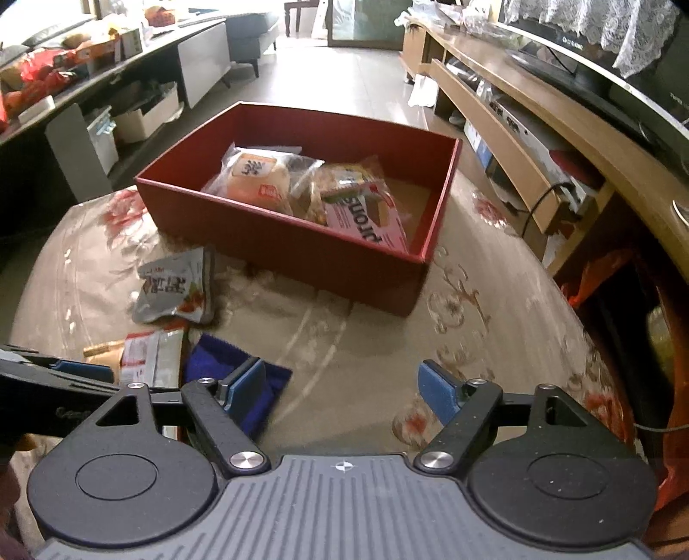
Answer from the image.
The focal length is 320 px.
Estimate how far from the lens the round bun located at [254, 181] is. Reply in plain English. It's roughly 252 mm from the lens.
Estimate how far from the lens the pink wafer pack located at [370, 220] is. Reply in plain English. It's roughly 258 mm from the lens.
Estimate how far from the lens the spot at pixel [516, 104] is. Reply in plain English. It's roughly 461 mm from the lens.
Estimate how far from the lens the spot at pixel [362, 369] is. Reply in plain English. It's roughly 226 mm from the lens.
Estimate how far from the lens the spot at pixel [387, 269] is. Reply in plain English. It's roughly 210 mm from the lens.
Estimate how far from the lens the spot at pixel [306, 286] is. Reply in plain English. It's roughly 266 mm from the lens.
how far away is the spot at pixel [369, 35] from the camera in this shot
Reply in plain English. It's roughly 2003 mm from the lens.
